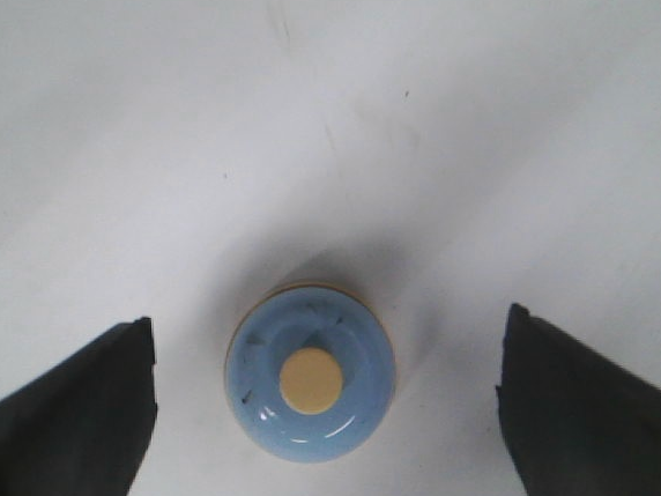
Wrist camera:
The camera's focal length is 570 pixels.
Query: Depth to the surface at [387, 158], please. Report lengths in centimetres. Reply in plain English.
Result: Close to 21.8 cm.
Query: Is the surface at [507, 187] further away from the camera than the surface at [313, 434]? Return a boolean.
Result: True
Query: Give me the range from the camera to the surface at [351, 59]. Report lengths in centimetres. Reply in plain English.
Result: Roughly 22.0 cm from the viewpoint.
